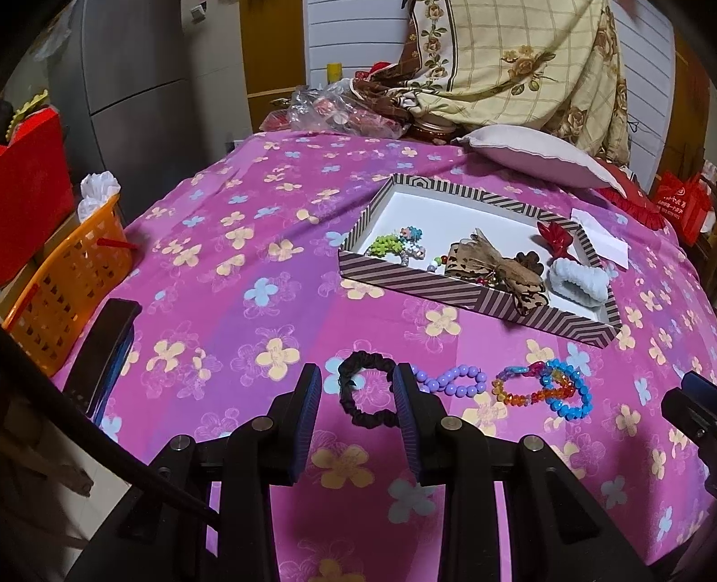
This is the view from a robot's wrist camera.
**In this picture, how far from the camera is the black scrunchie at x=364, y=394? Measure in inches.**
8.2 inches

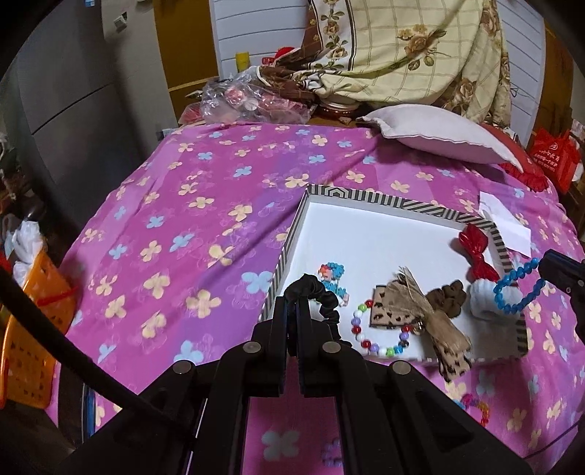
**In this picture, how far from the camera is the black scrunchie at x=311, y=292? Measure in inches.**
4.9 inches

